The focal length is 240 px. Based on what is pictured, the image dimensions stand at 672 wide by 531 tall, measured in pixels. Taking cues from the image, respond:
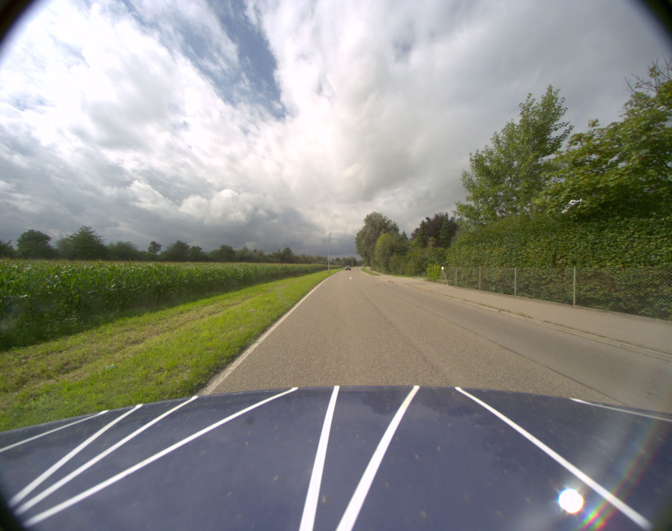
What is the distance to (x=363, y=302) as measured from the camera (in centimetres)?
1041

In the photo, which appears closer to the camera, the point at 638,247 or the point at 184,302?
the point at 638,247

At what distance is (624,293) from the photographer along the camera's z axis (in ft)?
21.5

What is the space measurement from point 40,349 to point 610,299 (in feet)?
50.1

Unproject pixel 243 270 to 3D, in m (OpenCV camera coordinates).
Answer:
(-8.31, 0.18, 20.88)

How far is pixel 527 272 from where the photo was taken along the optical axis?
952cm

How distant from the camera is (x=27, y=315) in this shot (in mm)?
6611

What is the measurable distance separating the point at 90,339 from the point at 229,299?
661cm

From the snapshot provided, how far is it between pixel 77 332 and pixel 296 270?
3398cm

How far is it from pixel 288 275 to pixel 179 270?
2356 cm

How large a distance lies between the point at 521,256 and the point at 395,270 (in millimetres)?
36233

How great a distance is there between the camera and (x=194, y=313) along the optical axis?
9.32m

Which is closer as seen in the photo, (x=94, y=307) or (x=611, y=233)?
(x=611, y=233)

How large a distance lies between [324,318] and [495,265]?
359 inches

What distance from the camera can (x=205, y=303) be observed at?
11.2 meters

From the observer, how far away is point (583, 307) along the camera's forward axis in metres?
7.68

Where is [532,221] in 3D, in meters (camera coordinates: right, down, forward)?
(7.76, -1.87, 9.38)

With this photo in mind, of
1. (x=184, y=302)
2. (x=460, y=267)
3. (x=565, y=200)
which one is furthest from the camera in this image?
(x=460, y=267)

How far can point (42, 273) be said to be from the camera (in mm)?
7022

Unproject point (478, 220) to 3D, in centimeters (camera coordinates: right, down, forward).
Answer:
(810, -274, 1357)

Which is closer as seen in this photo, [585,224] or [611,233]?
[611,233]

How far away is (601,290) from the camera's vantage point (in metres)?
7.02

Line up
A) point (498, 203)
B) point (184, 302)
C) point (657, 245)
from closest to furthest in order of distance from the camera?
point (657, 245), point (184, 302), point (498, 203)
